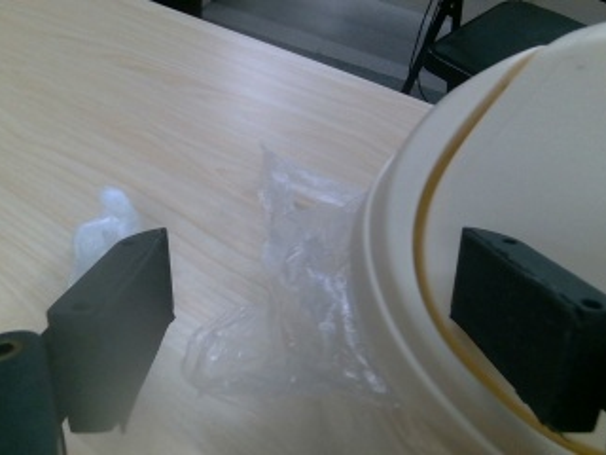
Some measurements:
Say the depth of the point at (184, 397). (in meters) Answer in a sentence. Along the camera's viewing axis, the point at (184, 397) is 0.219 meters out.
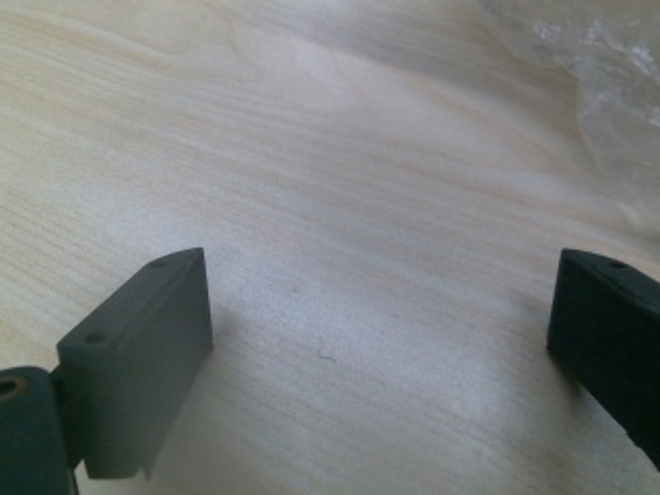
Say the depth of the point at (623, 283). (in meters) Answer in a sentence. Along the camera's viewing axis, the point at (623, 283) is 0.072 meters out.
